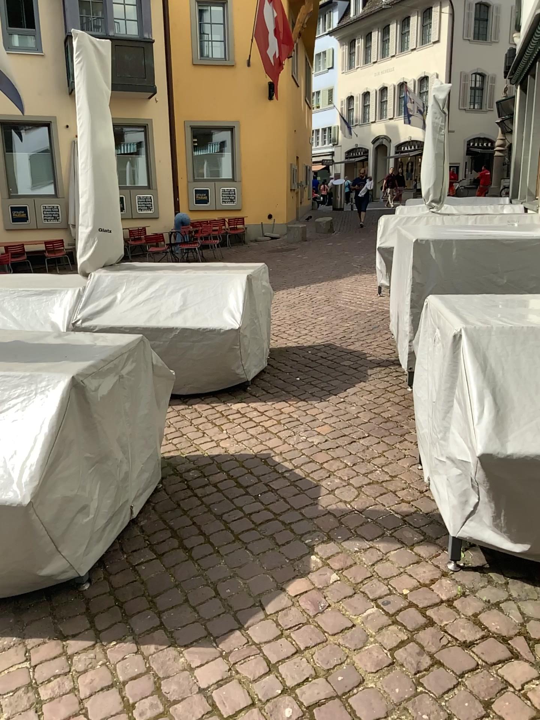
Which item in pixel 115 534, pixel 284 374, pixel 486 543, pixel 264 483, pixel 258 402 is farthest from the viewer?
pixel 284 374

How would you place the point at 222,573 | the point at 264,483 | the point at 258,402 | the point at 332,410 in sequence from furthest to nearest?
the point at 258,402, the point at 332,410, the point at 264,483, the point at 222,573

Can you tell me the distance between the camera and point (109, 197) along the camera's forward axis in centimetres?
458

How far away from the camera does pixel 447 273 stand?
3930mm

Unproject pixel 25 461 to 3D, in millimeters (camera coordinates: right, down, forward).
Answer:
(-816, 366, 2012)

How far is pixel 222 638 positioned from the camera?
203 centimetres

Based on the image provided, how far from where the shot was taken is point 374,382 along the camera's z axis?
439cm

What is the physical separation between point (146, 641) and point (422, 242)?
3.00 meters

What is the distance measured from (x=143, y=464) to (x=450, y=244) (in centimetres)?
242

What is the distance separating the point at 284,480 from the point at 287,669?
126 cm

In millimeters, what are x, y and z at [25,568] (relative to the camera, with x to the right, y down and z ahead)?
(-879, 780, 2166)

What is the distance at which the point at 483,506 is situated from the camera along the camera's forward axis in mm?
2061

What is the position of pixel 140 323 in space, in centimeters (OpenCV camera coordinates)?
(-92, -21, 432)

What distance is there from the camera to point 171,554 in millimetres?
2537

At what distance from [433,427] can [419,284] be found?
179 centimetres

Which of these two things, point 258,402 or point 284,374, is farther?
point 284,374

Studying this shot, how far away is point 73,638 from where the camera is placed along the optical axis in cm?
212

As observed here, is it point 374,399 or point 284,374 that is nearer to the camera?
point 374,399

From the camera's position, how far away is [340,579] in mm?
2262

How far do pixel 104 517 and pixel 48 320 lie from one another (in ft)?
8.01

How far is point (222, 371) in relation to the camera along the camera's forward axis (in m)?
4.31

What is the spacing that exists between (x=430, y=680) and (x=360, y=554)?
0.65 metres

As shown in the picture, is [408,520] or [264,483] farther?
[264,483]
